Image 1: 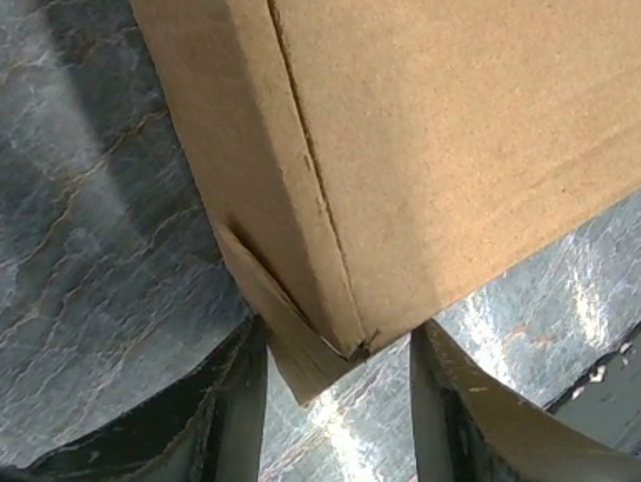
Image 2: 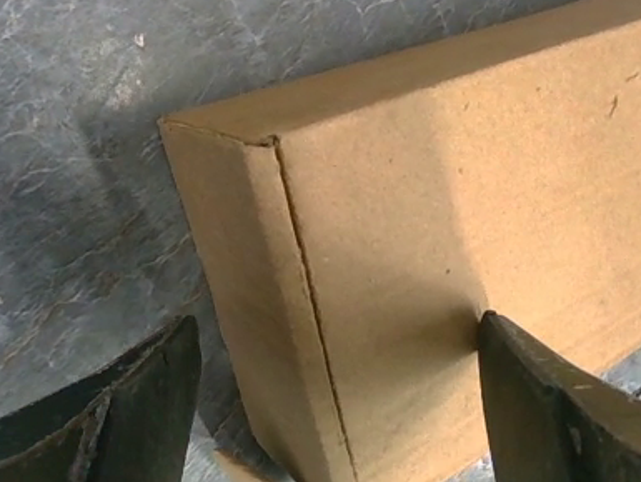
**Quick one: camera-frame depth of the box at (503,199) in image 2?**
around 142 mm

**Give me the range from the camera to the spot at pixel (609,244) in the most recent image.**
around 165 mm

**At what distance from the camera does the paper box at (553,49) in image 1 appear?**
around 121 mm

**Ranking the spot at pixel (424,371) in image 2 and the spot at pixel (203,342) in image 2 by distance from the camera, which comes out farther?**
the spot at pixel (203,342) in image 2

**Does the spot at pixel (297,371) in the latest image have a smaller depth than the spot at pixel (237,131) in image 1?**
no

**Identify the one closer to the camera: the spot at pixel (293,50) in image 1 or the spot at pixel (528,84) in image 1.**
the spot at pixel (293,50) in image 1

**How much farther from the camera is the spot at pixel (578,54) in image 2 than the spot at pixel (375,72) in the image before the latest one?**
44 mm

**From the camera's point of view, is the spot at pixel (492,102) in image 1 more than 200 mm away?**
no

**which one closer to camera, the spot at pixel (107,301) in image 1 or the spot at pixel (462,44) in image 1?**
the spot at pixel (462,44) in image 1

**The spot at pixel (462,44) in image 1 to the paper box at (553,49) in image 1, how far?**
around 23 mm

